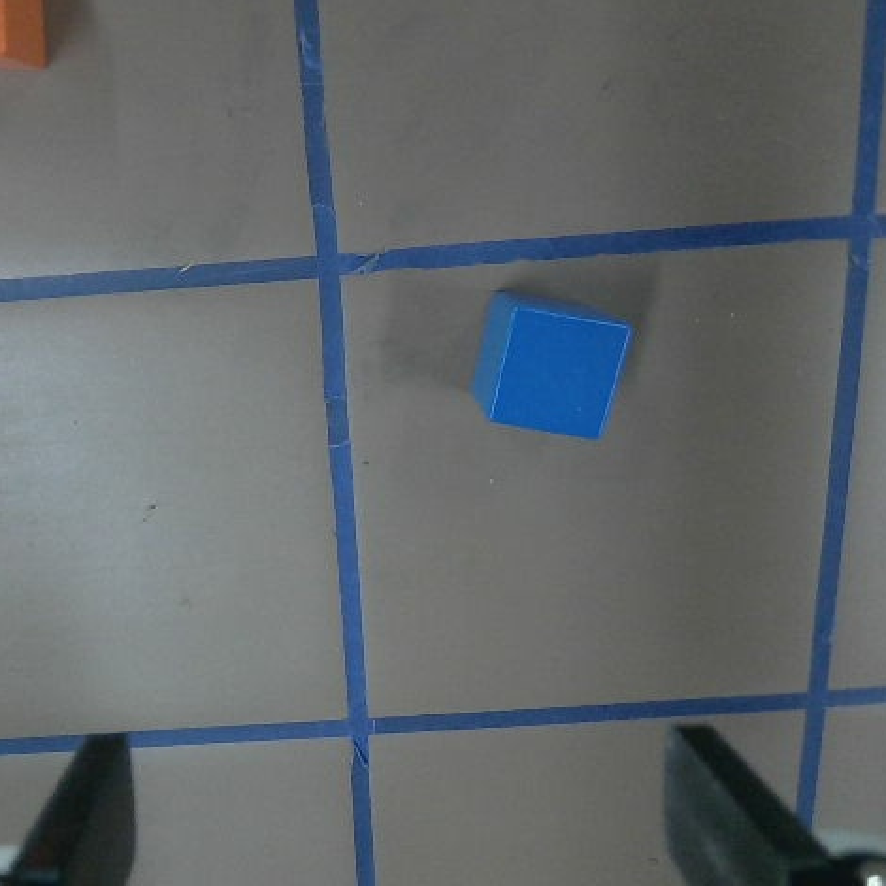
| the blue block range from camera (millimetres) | 353 |
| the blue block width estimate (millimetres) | 57 |
